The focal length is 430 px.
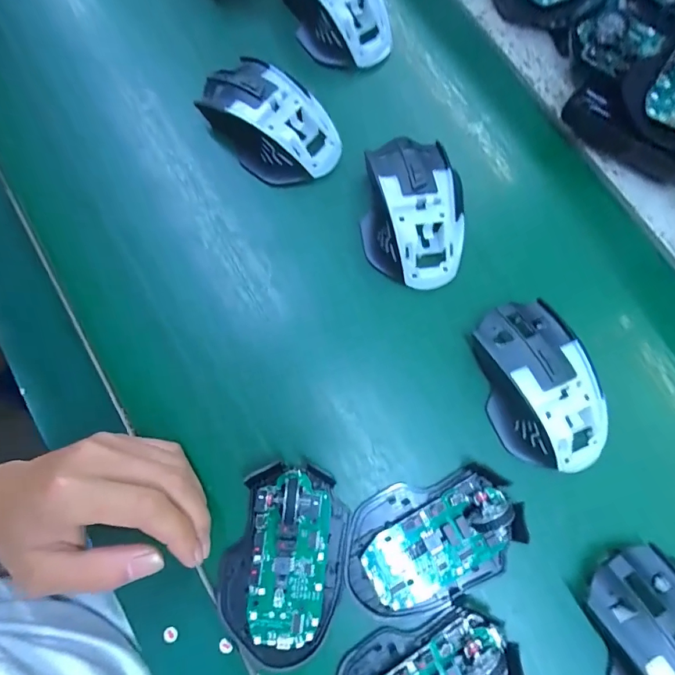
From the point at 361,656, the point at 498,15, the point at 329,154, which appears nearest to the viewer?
the point at 361,656

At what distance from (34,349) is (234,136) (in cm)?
20.8

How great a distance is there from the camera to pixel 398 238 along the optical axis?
29.6 cm

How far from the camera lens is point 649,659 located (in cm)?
23.8

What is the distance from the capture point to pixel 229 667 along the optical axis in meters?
0.258

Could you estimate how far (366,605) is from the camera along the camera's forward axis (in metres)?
0.265

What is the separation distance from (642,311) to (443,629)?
280 millimetres

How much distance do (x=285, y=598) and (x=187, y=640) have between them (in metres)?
0.065

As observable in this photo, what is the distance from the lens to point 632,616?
25.0 cm

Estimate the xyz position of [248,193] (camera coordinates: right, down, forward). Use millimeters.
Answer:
(-69, -112, 332)

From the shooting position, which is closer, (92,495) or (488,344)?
(92,495)

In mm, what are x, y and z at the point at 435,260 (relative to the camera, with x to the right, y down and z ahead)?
(71, -55, 306)

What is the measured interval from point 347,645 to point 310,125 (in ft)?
1.156

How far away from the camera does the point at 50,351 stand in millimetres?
298

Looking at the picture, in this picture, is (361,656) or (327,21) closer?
(361,656)

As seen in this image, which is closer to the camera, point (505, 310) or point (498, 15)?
point (505, 310)

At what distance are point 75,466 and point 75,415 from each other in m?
0.087

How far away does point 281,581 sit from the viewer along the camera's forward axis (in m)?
0.260

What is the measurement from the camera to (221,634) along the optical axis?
26.0 centimetres

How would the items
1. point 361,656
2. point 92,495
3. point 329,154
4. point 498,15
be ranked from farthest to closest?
point 498,15 → point 329,154 → point 361,656 → point 92,495

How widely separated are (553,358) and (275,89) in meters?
0.265

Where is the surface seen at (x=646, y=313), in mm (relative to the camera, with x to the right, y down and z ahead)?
(247, -19, 339)

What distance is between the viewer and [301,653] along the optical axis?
255 mm
